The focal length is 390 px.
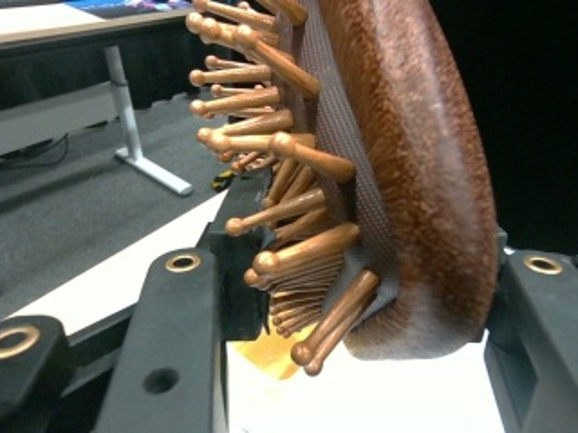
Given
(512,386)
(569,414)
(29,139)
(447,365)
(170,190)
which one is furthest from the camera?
(170,190)

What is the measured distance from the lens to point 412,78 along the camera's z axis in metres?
0.061

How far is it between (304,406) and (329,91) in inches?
13.19

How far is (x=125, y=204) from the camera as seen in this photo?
1.645 meters

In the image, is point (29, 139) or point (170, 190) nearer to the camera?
point (29, 139)

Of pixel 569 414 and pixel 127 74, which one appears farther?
pixel 127 74

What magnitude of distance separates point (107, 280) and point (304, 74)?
0.471 meters

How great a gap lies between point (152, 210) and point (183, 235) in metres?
1.148

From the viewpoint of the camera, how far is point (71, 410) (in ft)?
0.213

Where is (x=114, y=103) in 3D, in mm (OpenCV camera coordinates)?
(-715, -466, 1656)

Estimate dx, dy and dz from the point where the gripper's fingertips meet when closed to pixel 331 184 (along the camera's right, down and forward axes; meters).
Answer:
(-0.008, -0.009, -0.030)

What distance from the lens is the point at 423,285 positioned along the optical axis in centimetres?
6.5

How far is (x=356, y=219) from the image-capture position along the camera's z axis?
0.259 ft

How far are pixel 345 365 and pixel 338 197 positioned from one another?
0.341 metres

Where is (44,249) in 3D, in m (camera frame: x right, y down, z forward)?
(-0.859, 0.118, 1.426)

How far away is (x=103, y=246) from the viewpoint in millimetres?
1452

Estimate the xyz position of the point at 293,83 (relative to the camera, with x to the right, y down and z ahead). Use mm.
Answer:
(1, -28, 84)

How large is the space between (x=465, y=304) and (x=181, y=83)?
98.21 inches

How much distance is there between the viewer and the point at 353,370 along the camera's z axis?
378mm

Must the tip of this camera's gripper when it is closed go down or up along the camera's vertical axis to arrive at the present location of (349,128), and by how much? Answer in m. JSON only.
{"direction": "up", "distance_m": 0.019}

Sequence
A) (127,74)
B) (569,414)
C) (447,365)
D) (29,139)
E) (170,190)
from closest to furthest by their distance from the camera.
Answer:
(569,414)
(447,365)
(29,139)
(170,190)
(127,74)

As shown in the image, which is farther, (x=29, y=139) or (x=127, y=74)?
(x=127, y=74)

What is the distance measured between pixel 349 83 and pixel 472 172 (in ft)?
0.085

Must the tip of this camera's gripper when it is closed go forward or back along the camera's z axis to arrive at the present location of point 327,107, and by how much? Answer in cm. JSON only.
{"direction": "back", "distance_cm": 3.2}

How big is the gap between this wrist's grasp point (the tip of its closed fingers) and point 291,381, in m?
0.300

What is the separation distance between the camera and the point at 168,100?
236.3cm

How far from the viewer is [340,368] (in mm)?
379
